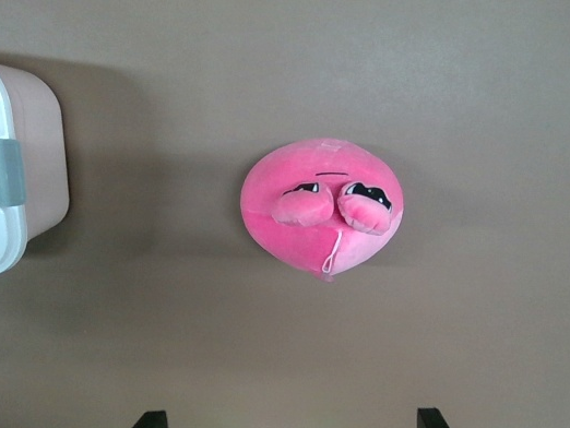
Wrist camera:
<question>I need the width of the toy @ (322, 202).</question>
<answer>Just about 6.7 inches.</answer>
